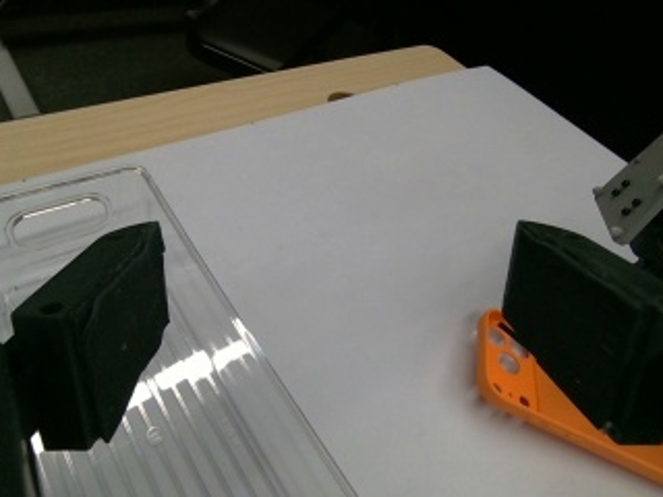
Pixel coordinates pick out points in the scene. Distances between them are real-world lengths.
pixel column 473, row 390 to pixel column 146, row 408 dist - 20.7 centimeters
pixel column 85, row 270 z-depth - 7.7 centimeters
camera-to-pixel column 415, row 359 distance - 30.8 centimeters
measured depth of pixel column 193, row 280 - 30.2 centimeters
